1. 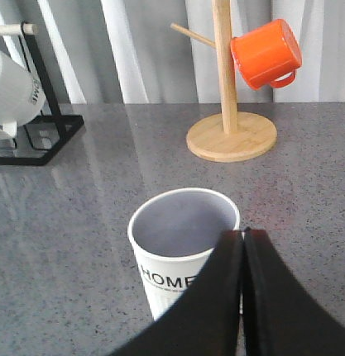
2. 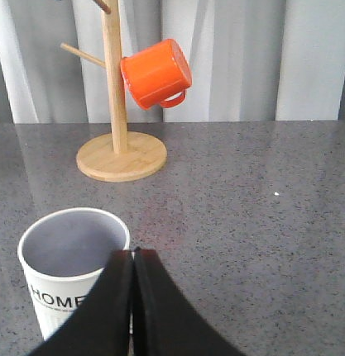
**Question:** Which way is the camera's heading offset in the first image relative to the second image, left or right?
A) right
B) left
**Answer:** B

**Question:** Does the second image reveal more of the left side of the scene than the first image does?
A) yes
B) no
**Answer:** B

